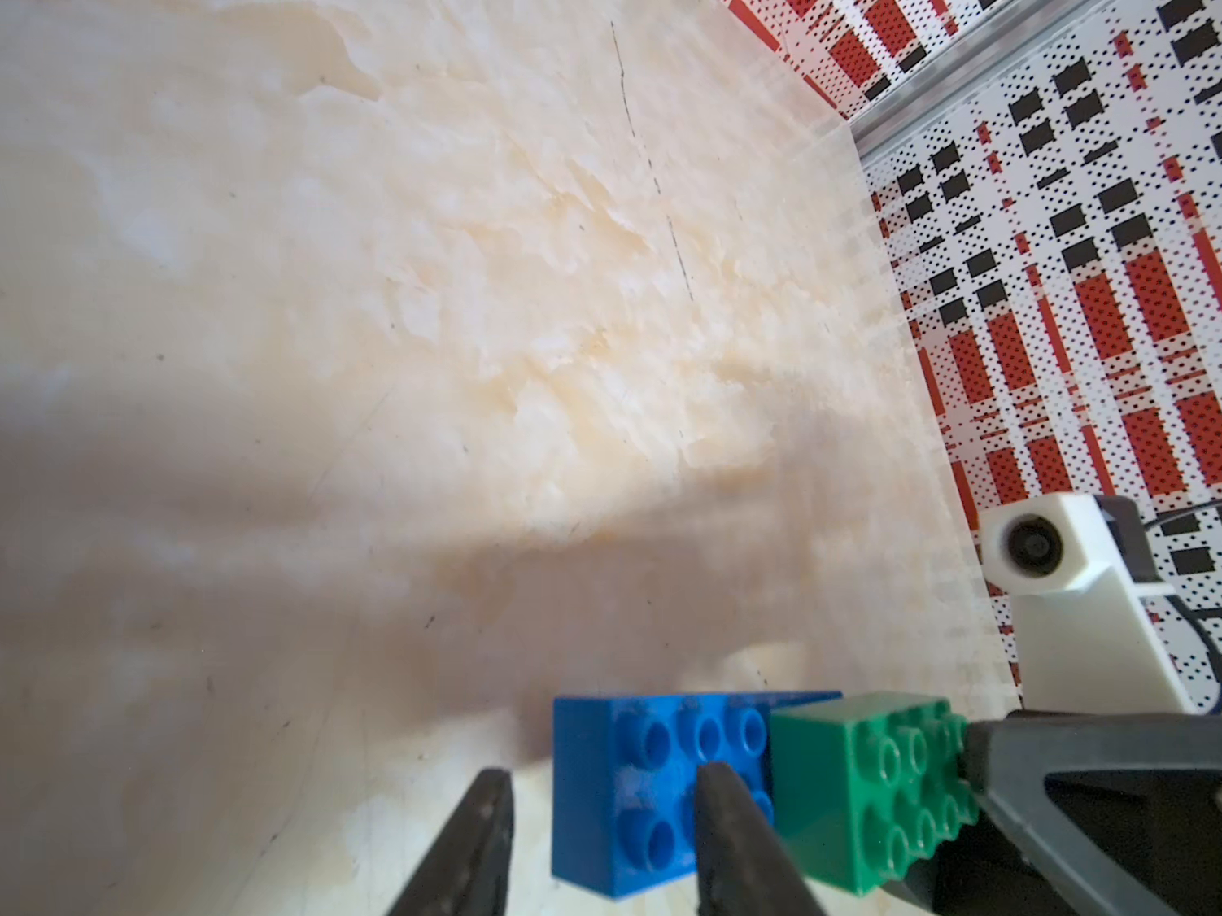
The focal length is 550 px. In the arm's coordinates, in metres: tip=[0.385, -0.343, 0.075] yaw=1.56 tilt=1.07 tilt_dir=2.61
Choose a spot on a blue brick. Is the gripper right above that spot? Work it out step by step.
Blue brick: at (624, 788)
Where the gripper would land: (550, 786)
Error right in the picture ≈ 0.008 m
Error up in the picture ≈ 0.000 m
Picture right, in the arm's axes = (cos(yaw), sin(yaw)) = (cos(1.56), sin(1.56)) = (0.011, 1.000)
Picture up, in the arm's axes = (-sin(yaw), cos(yaw)) = (-1.000, 0.011)
Move = error right × picture right + error up × picture up = 0.008 × (0.011, 1.000) + 0.000 × (-1.000, 0.011) = (0.000, 0.008) m
New position = tip + move = (0.385, -0.343) + (0.000, 0.008) = (0.385, -0.335) m
Distance to move = √(0.000² + 0.008²) = 0.008 m
Lined up (within 0.02 m)? 0.008 < 0.02, so yes
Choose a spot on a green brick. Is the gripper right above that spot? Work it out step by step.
Green brick: at (853, 788)
Where the gripper would land: (550, 786)
Error right in the picture ≈ 0.053 m
Error up in the picture ≈ -0.001 m
Picture right, in the arm's axes = (cos(yaw), sin(yaw)) = (cos(1.56), sin(1.56)) = (0.011, 1.000)
Picture up, in the arm's axes = (-sin(yaw), cos(yaw)) = (-1.000, 0.011)
Move = error right × picture right + error up × picture up = 0.053 × (0.011, 1.000) + (-0.001) × (-1.000, 0.011) = (0.002, 0.053) m
New position = tip + move = (0.385, -0.343) + (0.002, 0.053) = (0.387, -0.290) m
Distance to move = √(0.002² + 0.053²) = 0.053 m
Lined up (within 0.02 m)? 0.053 ≥ 0.02, so no
